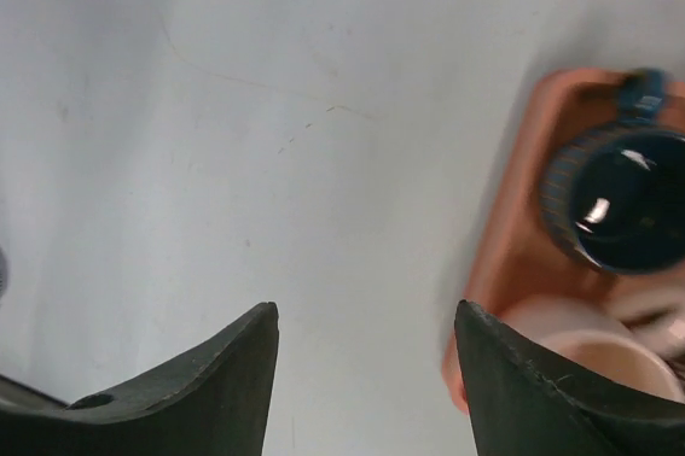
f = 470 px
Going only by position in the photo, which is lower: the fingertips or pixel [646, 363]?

pixel [646, 363]

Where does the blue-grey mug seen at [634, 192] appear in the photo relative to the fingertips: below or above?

above

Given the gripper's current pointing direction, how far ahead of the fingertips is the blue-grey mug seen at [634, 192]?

12.3 cm

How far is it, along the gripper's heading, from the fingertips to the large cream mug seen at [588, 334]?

3.0 cm

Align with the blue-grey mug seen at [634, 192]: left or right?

right

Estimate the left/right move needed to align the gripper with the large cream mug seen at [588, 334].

right: 10.3 cm

